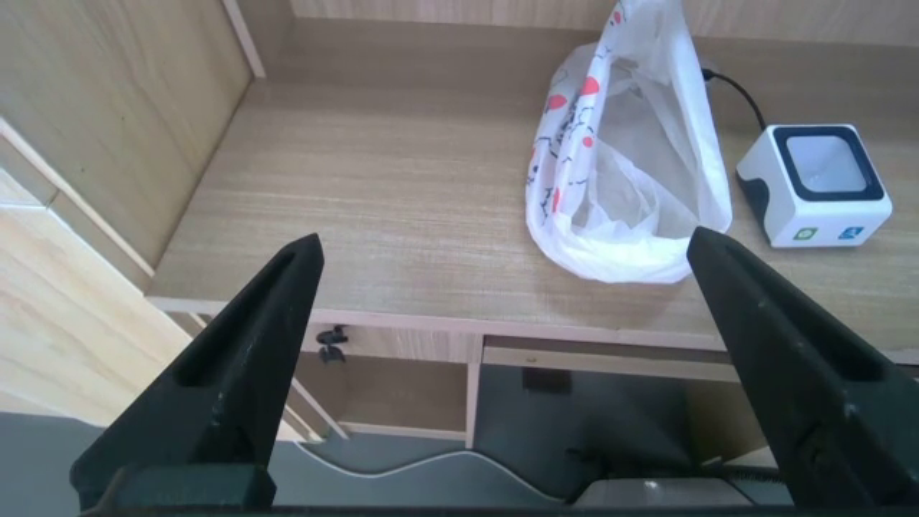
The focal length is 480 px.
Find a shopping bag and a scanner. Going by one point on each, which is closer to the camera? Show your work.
Shopping bag: at (618, 158), depth ≈ 52.1 cm
Scanner: at (816, 181), depth ≈ 44.6 cm
Depths: 44.6 < 52.1
Closer: scanner
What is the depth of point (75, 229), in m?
0.38
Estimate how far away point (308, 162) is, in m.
0.53
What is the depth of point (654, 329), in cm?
42.6
